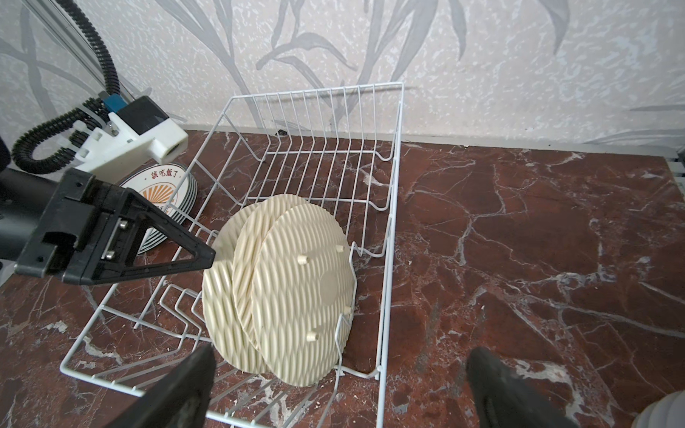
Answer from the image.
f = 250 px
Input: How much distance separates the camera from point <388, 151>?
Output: roughly 506 mm
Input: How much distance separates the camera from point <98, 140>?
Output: roughly 200 mm
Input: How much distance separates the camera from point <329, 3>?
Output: roughly 404 mm
